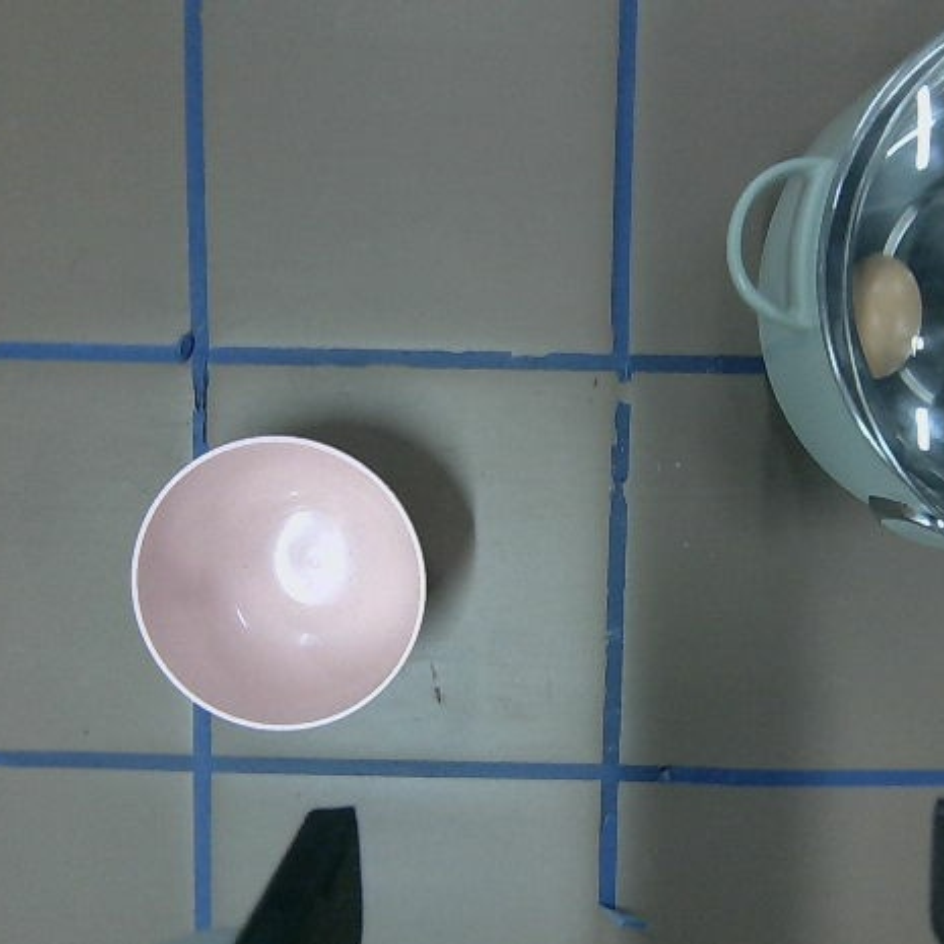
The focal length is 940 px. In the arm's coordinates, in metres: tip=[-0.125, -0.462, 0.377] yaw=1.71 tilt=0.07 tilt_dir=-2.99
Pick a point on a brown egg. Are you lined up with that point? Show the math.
Brown egg: at (888, 295)
Where the gripper would land: (594, 562)
Error right in the picture: about 0.142 m
Error up in the picture: about 0.135 m
Picture right, in the arm's axes = (cos(yaw), sin(yaw)) = (cos(1.71), sin(1.71)) = (-0.139, 0.990)
Picture up, in the arm's axes = (-sin(yaw), cos(yaw)) = (-0.990, -0.139)
Move = error right * picture right + error up * picture up = 0.142 * (-0.139, 0.990) + 0.135 * (-0.990, -0.139) = (-0.153, 0.122) m
Target = tip + move = (-0.125, -0.462) + (-0.153, 0.122) = (-0.278, -0.340) m
Length of the move = sqrt((-0.153)^2 + 0.122^2) = 0.196 m
Lined up (within 0.02 m)? 0.196 >= 0.02, so no
